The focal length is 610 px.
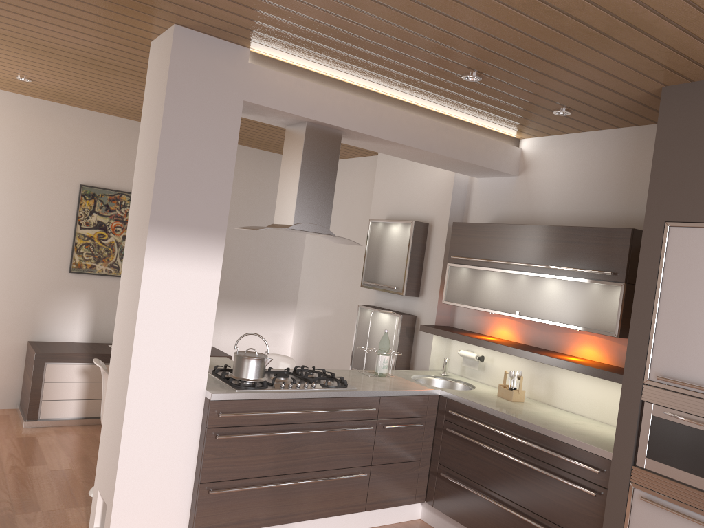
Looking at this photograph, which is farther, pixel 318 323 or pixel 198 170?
pixel 318 323

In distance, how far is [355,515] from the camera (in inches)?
150

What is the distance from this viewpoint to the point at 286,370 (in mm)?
3934

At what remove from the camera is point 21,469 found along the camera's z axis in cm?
407

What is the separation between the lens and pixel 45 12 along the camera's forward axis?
302 cm

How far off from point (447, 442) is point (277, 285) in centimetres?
323

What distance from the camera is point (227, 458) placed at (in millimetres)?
3207

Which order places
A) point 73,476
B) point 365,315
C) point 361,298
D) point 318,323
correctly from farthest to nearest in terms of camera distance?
point 318,323, point 361,298, point 365,315, point 73,476

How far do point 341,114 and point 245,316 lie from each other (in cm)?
346

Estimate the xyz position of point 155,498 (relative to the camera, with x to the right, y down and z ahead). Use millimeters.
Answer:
(-997, 1188, 3085)

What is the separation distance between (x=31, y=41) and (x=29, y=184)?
202 cm

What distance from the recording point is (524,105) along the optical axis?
355cm

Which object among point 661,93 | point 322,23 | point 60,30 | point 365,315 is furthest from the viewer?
point 365,315

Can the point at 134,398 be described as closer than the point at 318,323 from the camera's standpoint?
Yes

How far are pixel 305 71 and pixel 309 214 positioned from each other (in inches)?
31.4

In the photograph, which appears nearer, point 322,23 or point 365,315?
point 322,23

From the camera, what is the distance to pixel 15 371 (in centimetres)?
531

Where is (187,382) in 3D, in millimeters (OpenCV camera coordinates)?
(-845, 609, 3130)

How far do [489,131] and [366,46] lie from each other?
160 centimetres

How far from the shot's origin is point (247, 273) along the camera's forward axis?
6.46 m

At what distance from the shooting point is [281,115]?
134 inches

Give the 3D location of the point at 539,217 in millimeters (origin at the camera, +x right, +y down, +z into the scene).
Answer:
(1290, -319, 4197)

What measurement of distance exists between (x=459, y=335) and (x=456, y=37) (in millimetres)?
2233
